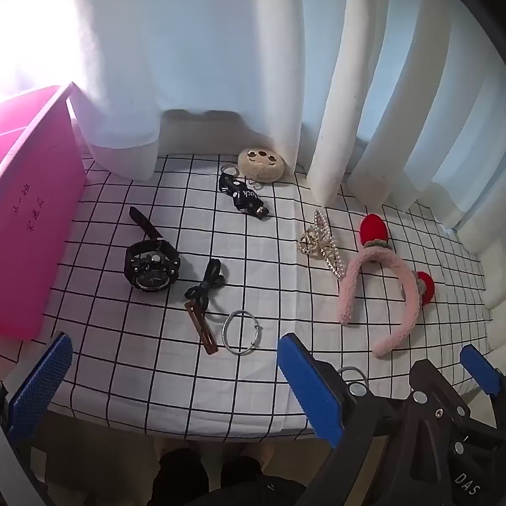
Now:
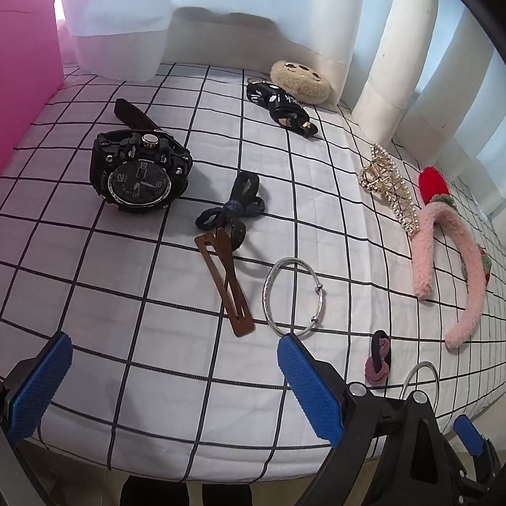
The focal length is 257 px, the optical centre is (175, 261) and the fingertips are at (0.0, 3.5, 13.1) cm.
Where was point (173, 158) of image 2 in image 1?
[169, 266]
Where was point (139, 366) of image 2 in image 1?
[160, 371]
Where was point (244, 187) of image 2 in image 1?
[212, 271]
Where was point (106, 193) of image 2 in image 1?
[135, 284]
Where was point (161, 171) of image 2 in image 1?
[163, 273]
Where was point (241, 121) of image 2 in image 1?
[214, 215]
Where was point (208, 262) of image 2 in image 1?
[192, 317]
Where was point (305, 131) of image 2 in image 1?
[258, 215]
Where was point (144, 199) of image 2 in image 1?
[156, 285]
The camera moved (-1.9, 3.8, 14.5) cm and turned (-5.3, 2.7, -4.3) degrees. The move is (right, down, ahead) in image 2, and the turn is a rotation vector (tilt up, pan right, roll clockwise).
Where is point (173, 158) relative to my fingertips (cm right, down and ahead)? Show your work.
Match in image 1: (169, 266)
Lens distortion: small
With the camera's turn undone = (169, 266) rotated by (5.3, -2.7, 4.3) degrees = (157, 241)
Shift in y = 241 - 158 = 83 px
Pixels from centre = 241 - 261 = -20 px
Depth = (focal length * move down - pixels from centre * move ahead) / shift = (257 * 3.8 - (-20) * 14.5) / 83 = (976.6 - (-290)) / 83 = 1266.6 / 83 = 15.3 cm
Right of the camera ≈ -0.1 cm
Down from the camera ≈ -6.5 cm
From the fingertips = (right, down, depth) - fingertips = (-0.1, -6.5, 15.3) - (0.0, 3.5, 13.1) = (-0.1, -10.0, 2.2) cm
Would closing now pinch that exact spot? no
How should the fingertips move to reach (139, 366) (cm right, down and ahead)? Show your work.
Match in image 1: (160, 371)
Lens distortion: too large to triangulate
Depth ≈ 13.6 cm
Right of the camera ≈ -2.0 cm
Down from the camera ≈ 5.9 cm
From the fingertips = (right, down, depth) - fingertips = (-2.0, 5.9, 13.6) - (0.0, 3.5, 13.1) = (-2.0, 2.4, 0.5) cm
Would closing now pinch that exact spot? no
